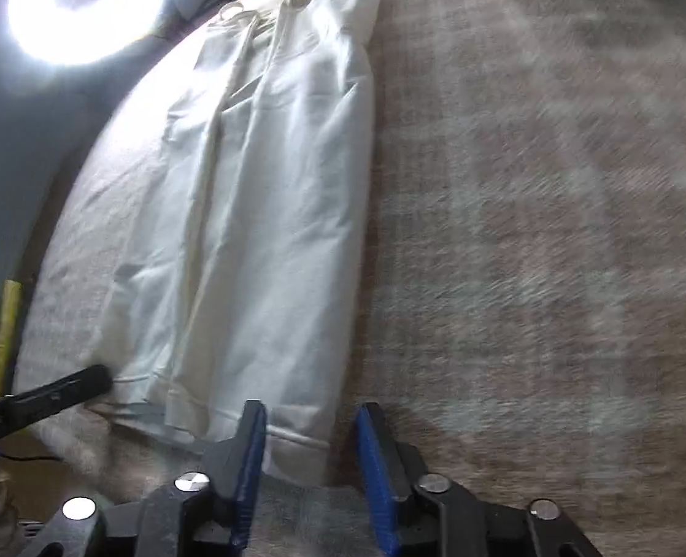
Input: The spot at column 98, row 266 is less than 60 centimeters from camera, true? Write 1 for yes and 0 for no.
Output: 1
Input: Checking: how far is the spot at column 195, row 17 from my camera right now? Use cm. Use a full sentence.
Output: The camera is separated from the spot at column 195, row 17 by 93.2 centimeters.
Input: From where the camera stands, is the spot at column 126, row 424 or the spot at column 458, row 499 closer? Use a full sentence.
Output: In the depth comparison of the spot at column 126, row 424 and the spot at column 458, row 499, the closer one is the spot at column 458, row 499.
